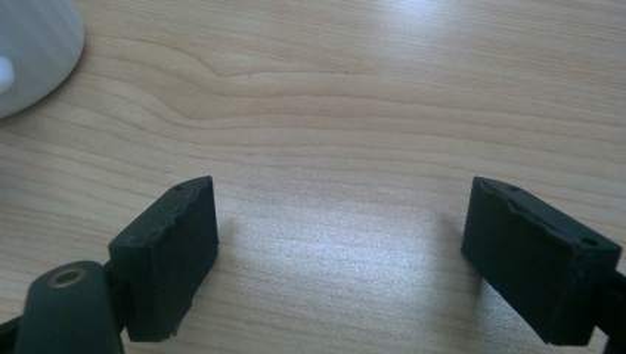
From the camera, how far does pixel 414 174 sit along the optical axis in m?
0.12

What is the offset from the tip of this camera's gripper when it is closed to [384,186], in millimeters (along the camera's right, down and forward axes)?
(17, -3, 2)

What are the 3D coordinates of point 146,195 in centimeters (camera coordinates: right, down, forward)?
(-5.8, 0.7, 11.3)

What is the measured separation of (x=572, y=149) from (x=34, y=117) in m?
0.21

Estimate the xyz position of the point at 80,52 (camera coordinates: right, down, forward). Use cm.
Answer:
(-10.1, -5.4, 13.8)

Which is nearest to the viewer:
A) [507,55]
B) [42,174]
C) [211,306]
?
[211,306]

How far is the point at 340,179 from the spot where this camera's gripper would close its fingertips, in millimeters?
6

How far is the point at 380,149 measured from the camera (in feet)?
0.40

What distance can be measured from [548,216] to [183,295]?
0.08 meters

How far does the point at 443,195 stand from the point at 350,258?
0.133 ft

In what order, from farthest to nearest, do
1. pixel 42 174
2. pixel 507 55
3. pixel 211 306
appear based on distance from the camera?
pixel 507 55, pixel 42 174, pixel 211 306

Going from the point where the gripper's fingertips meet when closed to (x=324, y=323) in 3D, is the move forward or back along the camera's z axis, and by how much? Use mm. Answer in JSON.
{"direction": "back", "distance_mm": 19}

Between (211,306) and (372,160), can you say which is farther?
(372,160)

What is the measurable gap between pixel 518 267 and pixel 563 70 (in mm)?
116

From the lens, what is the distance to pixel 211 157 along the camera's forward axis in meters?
0.12

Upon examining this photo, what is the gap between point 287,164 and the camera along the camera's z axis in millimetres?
118

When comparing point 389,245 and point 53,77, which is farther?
point 53,77

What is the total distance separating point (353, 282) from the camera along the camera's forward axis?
0.324 feet

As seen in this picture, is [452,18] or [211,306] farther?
[452,18]

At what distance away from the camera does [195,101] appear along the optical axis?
0.435 ft

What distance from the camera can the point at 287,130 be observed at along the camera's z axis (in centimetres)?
12.5

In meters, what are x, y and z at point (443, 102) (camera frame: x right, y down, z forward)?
(0.054, -0.030, 0.132)

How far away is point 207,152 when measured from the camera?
0.12 metres

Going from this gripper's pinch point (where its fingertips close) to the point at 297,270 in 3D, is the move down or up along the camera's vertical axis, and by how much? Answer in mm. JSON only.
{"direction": "down", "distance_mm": 23}

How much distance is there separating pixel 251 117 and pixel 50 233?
7.9cm

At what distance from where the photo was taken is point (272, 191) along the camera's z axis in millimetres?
113

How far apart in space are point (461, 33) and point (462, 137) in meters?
0.06
